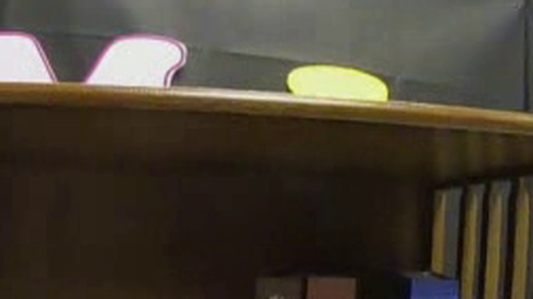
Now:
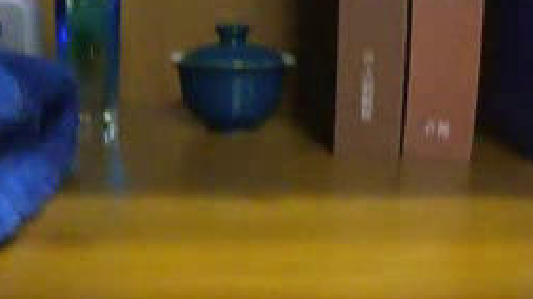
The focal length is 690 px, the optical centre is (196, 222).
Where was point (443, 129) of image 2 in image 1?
out of view
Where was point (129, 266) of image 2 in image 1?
out of view
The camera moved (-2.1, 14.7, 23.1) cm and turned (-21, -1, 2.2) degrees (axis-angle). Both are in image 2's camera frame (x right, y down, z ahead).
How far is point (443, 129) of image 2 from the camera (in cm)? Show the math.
Same point in image 1: out of view, so can't triangulate
Depth ≈ 34.6 cm
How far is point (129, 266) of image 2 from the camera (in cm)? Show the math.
Same point in image 1: out of view, so can't triangulate
Depth ≈ 20.5 cm
